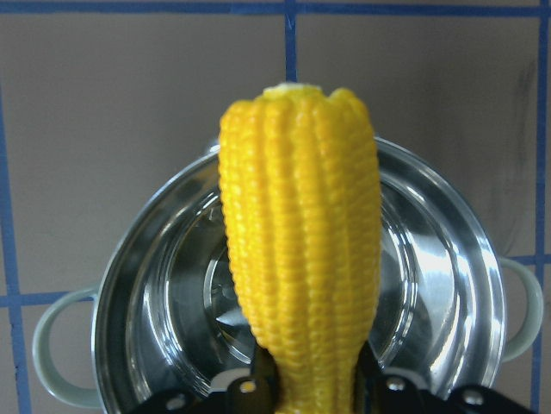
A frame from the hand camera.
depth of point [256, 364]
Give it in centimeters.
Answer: 12.9 centimeters
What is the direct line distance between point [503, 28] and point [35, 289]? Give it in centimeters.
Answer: 47.4 centimeters
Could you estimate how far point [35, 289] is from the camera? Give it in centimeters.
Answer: 33.4 centimeters
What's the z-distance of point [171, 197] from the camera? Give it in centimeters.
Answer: 21.8 centimeters
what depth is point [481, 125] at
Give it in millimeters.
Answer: 370 millimeters
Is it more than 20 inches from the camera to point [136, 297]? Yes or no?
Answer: no
